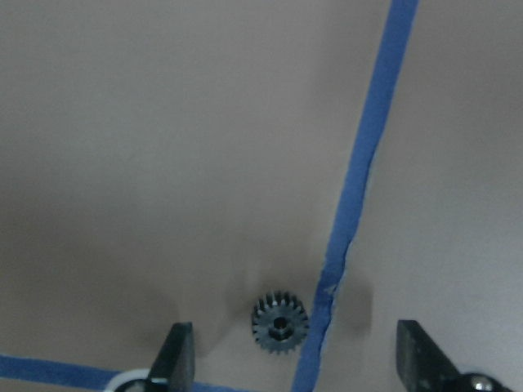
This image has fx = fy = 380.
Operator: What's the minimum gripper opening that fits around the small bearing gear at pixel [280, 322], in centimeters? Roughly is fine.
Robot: Something like 2 centimeters.
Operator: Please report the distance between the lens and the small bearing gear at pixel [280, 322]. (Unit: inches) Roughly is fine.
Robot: Its depth is about 6 inches.
